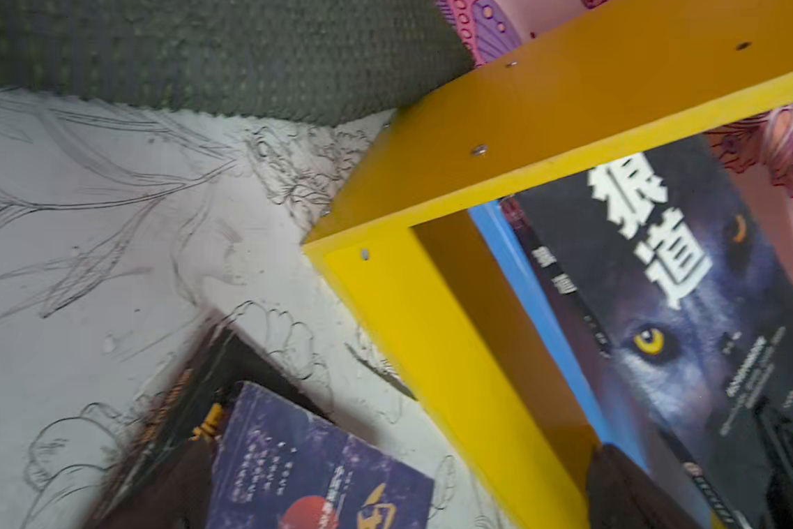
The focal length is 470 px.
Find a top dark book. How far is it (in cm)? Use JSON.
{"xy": [695, 338], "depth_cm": 27.0}
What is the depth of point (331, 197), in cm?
37.6
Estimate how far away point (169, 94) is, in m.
0.250
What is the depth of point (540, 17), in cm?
57.4
